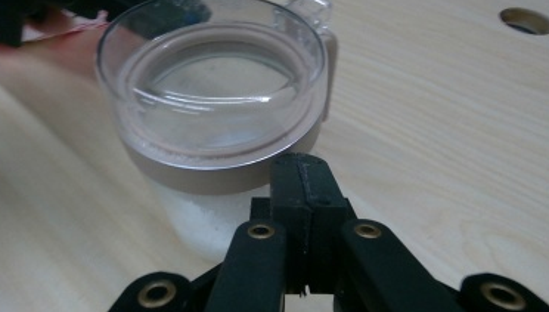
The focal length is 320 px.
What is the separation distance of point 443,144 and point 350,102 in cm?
7.1

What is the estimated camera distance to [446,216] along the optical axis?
0.191 meters

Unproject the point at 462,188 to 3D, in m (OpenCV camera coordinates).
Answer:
(0.118, 0.020, 0.203)

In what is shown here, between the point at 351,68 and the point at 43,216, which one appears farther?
the point at 351,68

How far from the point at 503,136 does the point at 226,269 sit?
0.245 metres

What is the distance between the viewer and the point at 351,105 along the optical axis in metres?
0.245

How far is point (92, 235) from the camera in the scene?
178mm

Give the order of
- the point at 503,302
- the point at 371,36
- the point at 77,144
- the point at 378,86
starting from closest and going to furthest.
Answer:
1. the point at 503,302
2. the point at 77,144
3. the point at 378,86
4. the point at 371,36

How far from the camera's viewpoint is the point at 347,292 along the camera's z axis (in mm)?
70

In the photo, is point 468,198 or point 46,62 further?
point 46,62

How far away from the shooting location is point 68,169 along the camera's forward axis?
0.206 m

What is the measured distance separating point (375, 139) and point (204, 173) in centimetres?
16.0

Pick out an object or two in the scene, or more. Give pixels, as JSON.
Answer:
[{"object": "jar", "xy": [213, 77]}]

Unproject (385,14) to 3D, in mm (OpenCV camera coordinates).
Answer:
(112, -143, 326)

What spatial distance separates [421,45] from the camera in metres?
0.295

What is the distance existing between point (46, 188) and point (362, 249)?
208 mm

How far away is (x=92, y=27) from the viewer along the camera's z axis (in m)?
0.304

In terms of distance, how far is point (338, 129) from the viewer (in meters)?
0.231
